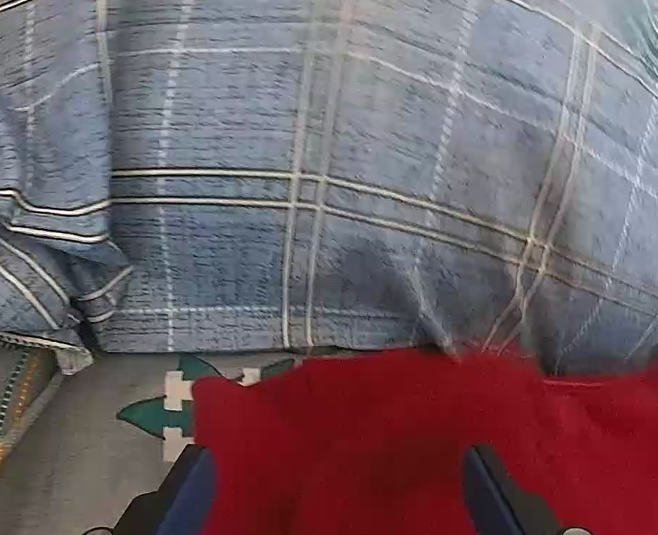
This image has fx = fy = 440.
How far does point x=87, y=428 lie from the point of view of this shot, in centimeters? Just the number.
19.2
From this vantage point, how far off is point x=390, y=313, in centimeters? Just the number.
25.4
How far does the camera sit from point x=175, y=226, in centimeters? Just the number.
22.4
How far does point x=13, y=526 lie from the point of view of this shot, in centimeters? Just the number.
13.3
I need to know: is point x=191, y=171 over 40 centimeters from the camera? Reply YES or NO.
NO.
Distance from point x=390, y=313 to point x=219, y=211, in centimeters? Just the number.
11.1
